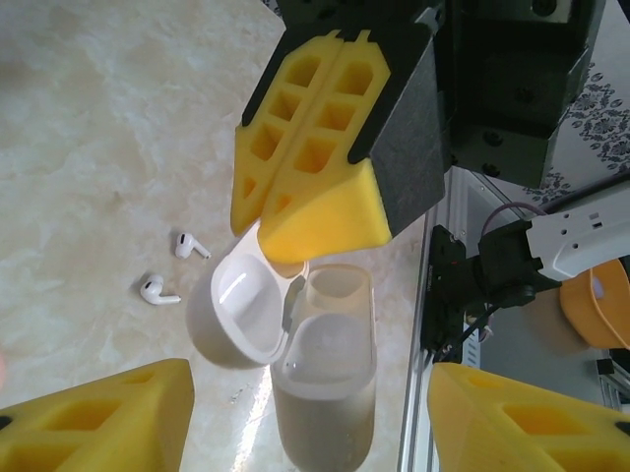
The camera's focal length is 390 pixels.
distance from camera to the spot at column 155, row 286?
=> 30.2 cm
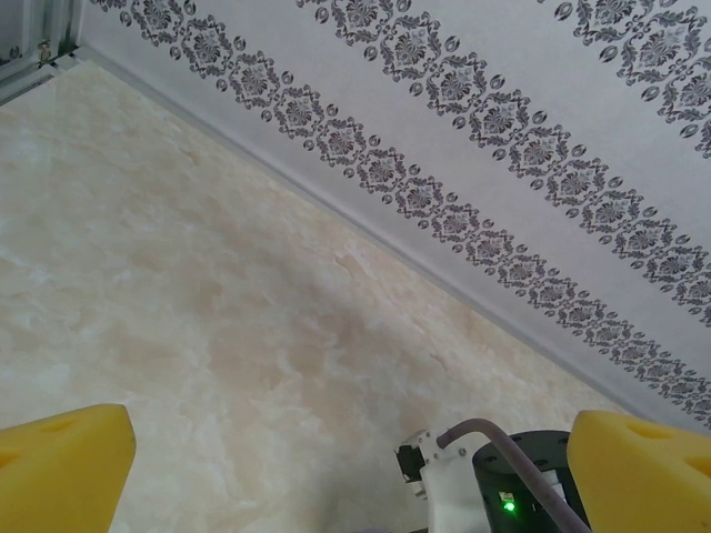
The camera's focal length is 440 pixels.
distance from camera to the spot at column 558, row 381?
=> 63.0 cm
